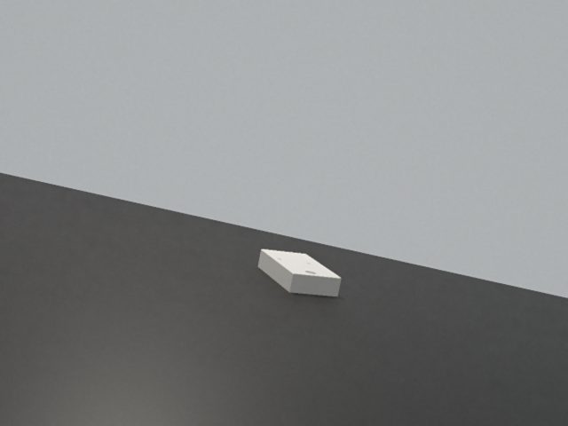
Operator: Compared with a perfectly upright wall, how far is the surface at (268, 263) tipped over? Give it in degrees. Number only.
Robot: 0
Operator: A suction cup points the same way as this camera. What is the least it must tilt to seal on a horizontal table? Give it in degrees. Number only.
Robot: 81
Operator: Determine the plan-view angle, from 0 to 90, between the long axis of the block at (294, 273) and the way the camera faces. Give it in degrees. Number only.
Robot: 22
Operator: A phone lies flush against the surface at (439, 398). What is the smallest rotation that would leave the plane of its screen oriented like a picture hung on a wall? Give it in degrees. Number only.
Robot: 90
